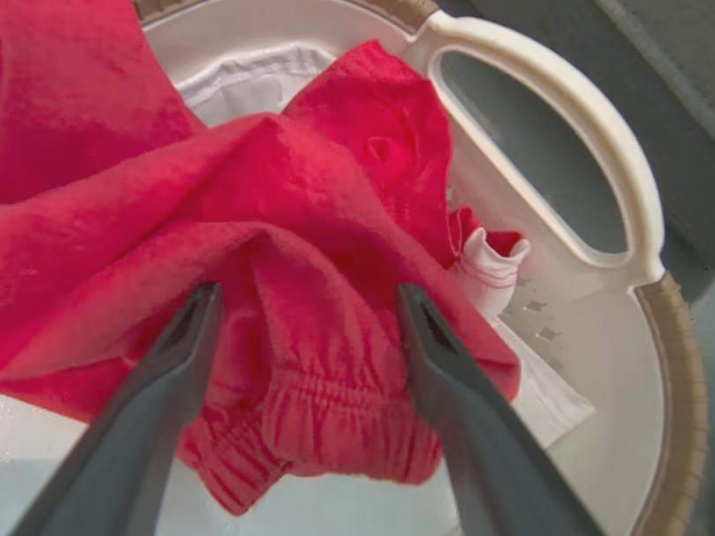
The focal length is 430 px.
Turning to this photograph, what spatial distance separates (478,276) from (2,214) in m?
0.15

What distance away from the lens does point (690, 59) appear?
229 millimetres

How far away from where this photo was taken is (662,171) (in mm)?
295

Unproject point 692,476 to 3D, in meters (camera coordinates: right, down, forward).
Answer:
(0.106, 0.067, 0.145)

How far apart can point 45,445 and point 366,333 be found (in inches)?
6.04

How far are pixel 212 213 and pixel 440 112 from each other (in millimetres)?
93

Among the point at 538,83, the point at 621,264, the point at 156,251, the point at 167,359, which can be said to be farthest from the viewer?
the point at 621,264

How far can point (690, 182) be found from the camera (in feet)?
0.93

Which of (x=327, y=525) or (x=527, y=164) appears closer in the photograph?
(x=327, y=525)

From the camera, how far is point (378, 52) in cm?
15.5

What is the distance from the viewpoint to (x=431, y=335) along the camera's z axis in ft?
0.29

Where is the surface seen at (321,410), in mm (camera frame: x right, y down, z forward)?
(-8, 33, 98)

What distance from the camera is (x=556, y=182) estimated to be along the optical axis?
35.7cm

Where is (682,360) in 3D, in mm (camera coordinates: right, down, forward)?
(109, 32, 157)

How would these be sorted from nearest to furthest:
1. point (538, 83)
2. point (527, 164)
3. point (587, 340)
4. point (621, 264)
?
1. point (538, 83)
2. point (621, 264)
3. point (587, 340)
4. point (527, 164)

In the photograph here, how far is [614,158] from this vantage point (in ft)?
0.46

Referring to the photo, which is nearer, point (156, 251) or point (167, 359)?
point (167, 359)

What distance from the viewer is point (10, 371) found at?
88 mm

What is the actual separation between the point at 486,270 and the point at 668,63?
6.75 inches

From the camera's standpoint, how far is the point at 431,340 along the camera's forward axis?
88mm

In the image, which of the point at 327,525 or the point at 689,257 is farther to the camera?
the point at 689,257

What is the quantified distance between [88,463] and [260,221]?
62 millimetres

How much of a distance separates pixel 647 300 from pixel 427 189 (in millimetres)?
86
